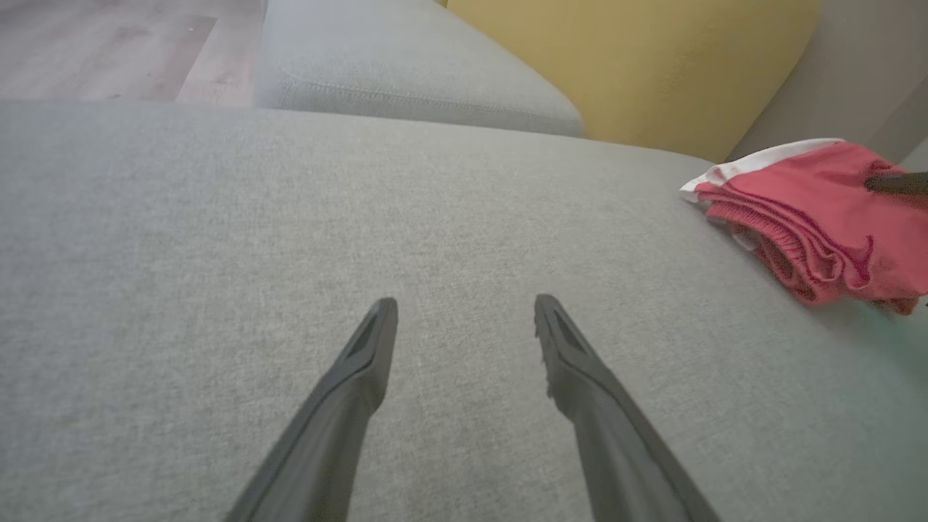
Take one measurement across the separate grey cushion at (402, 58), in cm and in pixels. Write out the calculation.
True size ≈ 51.0 cm
Opposite edges: (262, 45), (534, 71)
Size in pixels = √((534 − 262)² + (71 − 45)²) = 273 px
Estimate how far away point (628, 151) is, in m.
0.42
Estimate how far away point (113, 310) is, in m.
0.12
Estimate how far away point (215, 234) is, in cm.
15.8
